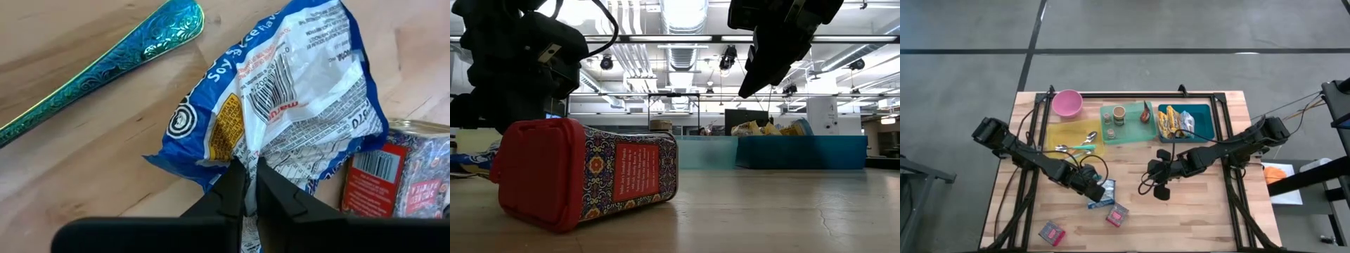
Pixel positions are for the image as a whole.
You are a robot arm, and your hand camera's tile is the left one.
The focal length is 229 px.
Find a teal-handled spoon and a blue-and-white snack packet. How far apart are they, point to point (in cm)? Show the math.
Teal-handled spoon: pixel (105, 70), depth: about 10.0 cm
Blue-and-white snack packet: pixel (282, 98), depth: about 10.0 cm
Offset across the image: about 7.9 cm
Depth offset = 10.0 - 10.0 = 0.0 cm
Straight-line distance = sqrt(offset across the image^2 + depth offset^2) = sqrt(7.9^2 + 0.0^2) = 7.9 cm
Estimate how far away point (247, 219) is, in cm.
9.3
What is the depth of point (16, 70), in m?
0.091
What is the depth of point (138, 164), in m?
0.118
